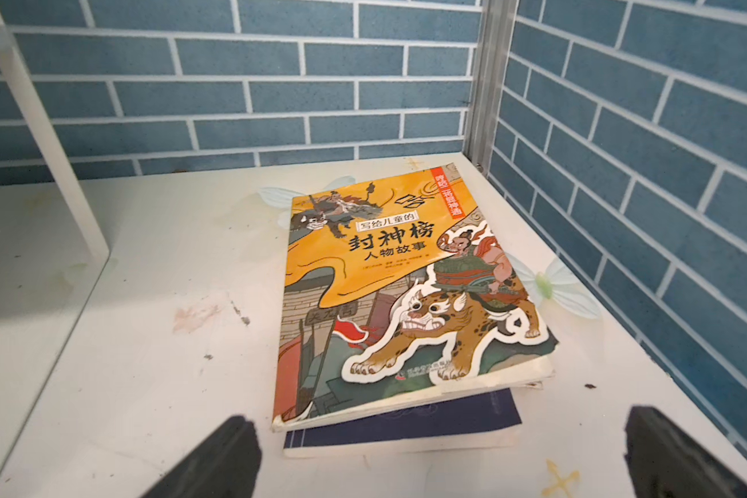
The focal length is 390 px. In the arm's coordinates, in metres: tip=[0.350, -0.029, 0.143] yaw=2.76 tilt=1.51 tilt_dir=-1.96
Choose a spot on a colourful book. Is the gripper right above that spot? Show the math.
Colourful book: at (412, 323)
Going straight down, the gripper lands: below the image
Gap right in the image ≈ -0.004 m
Gap up in the image ≈ 0.137 m
Image right, in the arm's axes = (cos(yaw), sin(yaw)) = (cos(2.76), sin(2.76)) = (-0.928, 0.372)
Image up, in the arm's axes = (-sin(yaw), cos(yaw)) = (-0.372, -0.928)
Move = gap right × image right + gap up × image up = -0.004 × (-0.928, 0.372) + 0.137 × (-0.372, -0.928) = (-0.047, -0.129) m
Goal = tip + move = (0.350, -0.029) + (-0.047, -0.129) = (0.303, -0.158) m
Length of the move = √((-0.047)² + (-0.129)²) = 0.137 m
Lined up (within 0.02 m)? 0.137 ≥ 0.02, so no
